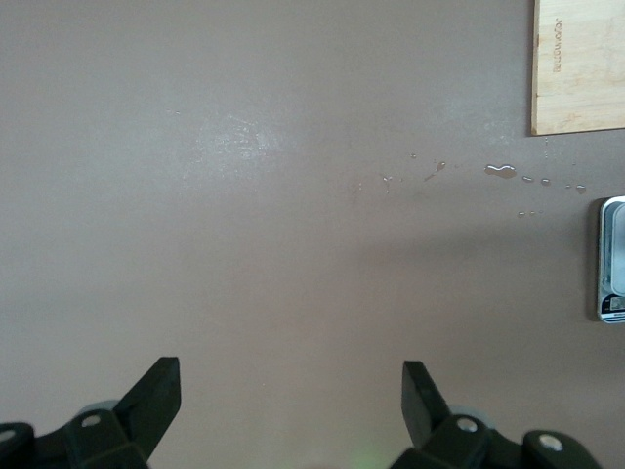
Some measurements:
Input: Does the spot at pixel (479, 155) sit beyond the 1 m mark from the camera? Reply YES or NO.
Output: NO.
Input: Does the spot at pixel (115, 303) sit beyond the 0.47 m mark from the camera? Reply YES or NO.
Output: YES.
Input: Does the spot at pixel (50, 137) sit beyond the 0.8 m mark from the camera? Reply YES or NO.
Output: NO.
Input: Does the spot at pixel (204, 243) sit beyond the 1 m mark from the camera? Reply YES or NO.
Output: NO.
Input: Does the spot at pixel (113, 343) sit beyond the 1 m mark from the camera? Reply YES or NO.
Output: NO.
